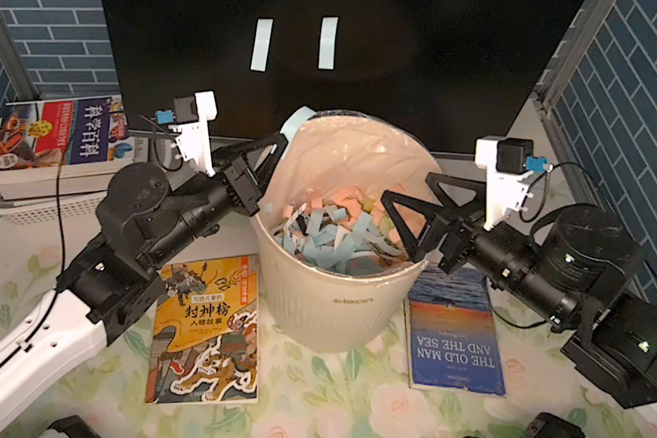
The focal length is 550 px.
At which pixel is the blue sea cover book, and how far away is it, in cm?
(452, 344), 86.4 cm
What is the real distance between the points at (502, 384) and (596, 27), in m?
0.728
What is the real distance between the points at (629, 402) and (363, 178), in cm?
44.8
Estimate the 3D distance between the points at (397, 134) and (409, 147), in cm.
2.5
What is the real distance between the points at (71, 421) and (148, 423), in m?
0.151
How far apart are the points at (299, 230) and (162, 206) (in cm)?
42.0
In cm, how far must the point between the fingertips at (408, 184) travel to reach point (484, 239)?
10.9
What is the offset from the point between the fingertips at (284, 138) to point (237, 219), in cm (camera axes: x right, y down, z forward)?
-5.3, 9.0, -3.5
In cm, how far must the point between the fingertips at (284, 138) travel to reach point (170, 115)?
14.2
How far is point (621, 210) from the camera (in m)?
1.042
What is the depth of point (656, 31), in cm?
93.9
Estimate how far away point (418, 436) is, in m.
0.793
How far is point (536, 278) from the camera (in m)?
0.518
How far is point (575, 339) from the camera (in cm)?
48.3
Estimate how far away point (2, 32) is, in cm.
110.2
